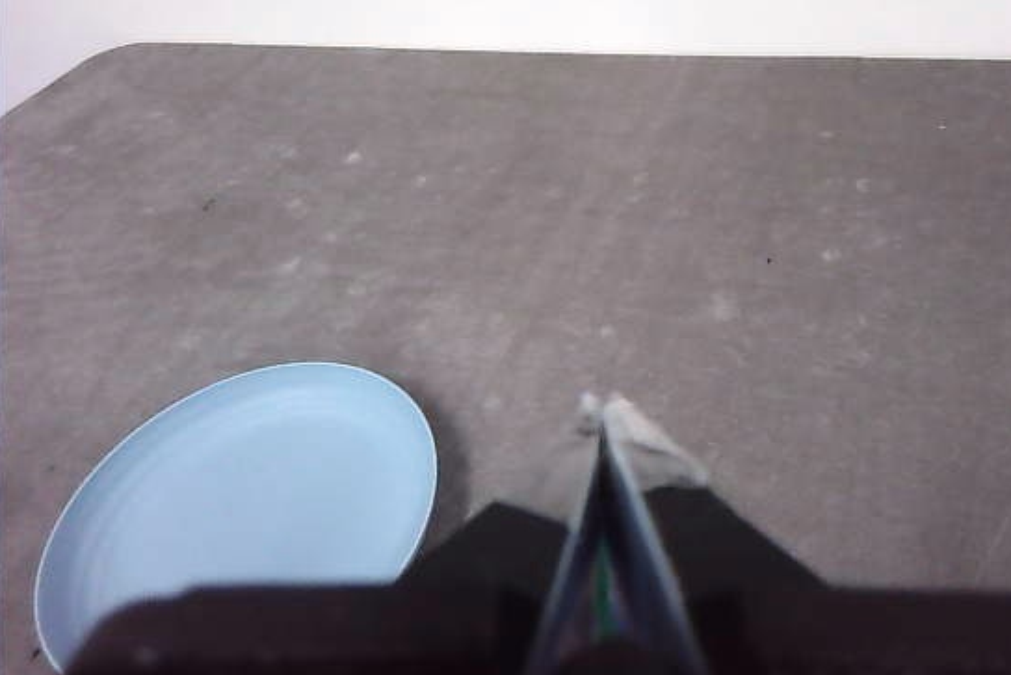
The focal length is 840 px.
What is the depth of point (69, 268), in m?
0.652
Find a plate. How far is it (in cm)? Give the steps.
Position in the image: (246, 497)
Edge pixels: (43, 552), (433, 444)
Apparent size = sqrt((433 - 43)^2 + (552 - 444)^2) = 405 px
Actual size ≈ 20.4 cm
Depth = focal length * actual size / apparent size = 840 * 20.4 / 405 = 42.3 cm
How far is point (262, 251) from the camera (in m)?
0.641
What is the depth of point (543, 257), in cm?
59.6
